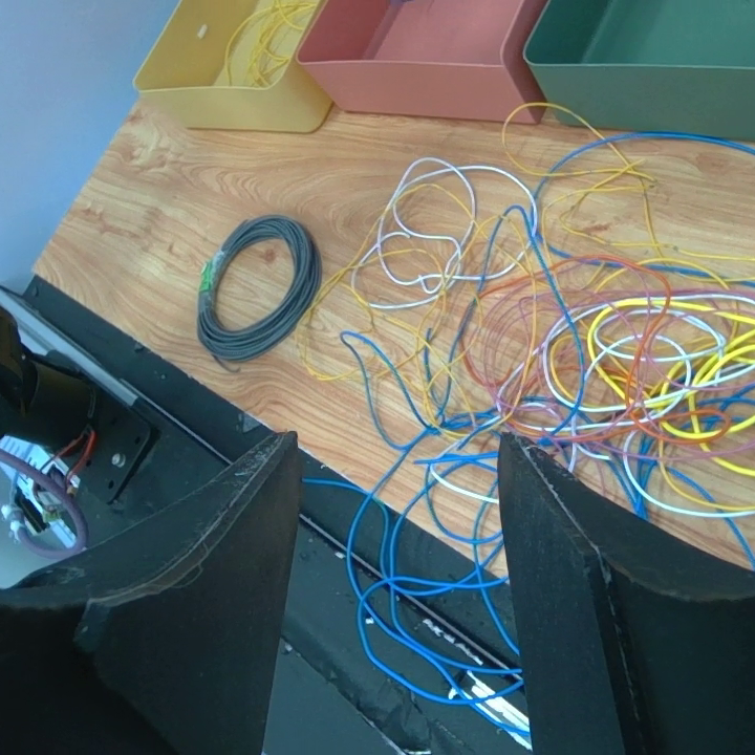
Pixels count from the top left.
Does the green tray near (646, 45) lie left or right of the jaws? Right
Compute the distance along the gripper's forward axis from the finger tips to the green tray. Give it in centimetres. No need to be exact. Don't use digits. Thirty-five centimetres
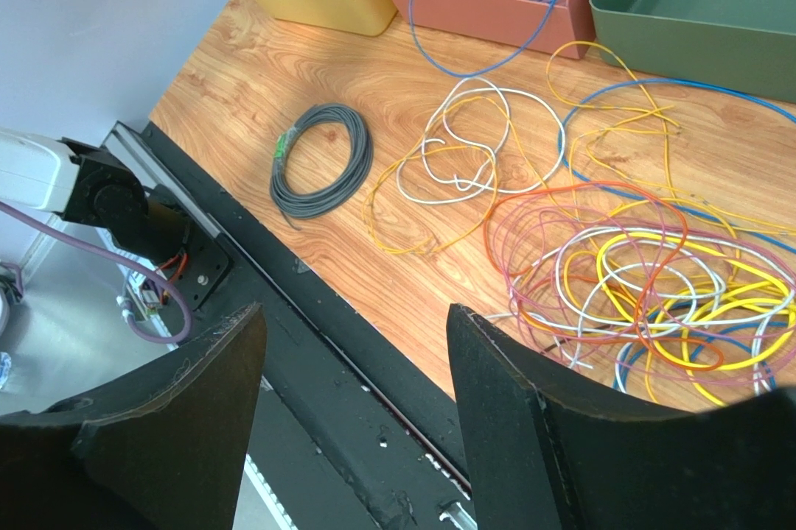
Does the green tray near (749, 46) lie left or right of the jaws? Right
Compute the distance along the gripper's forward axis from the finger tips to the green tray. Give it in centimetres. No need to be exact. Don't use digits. Eighteen centimetres
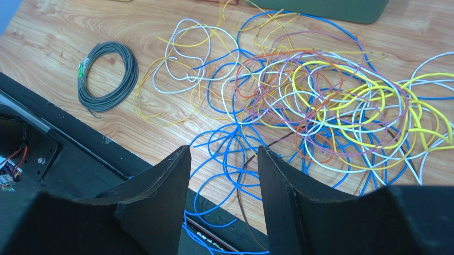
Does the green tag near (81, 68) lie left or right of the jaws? Left
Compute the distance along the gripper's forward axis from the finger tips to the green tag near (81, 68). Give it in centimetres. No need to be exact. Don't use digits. Twenty-five centimetres
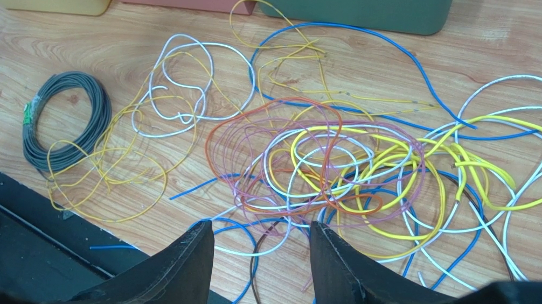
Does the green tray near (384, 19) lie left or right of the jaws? Right
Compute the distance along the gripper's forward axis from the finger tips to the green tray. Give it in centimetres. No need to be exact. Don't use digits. Twenty-three centimetres
